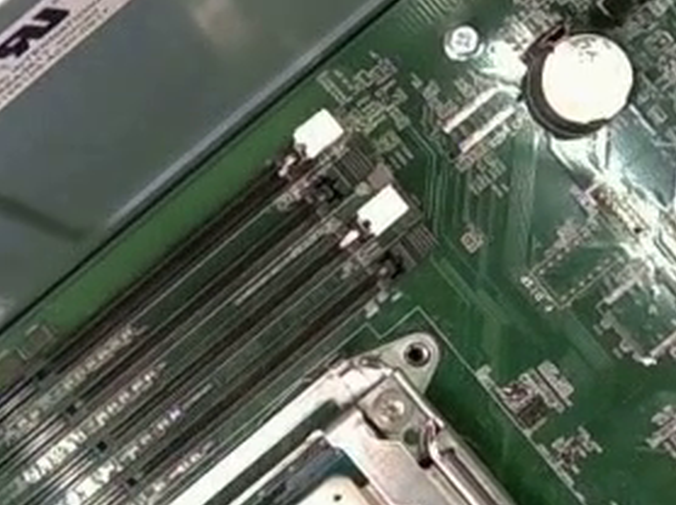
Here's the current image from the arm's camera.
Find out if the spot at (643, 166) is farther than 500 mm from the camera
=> No
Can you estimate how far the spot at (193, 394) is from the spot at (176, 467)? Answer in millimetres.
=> 17 mm
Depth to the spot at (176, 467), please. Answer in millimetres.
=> 208 mm
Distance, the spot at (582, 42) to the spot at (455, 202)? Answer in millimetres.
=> 44 mm
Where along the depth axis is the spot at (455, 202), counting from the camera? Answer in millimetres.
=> 217 mm
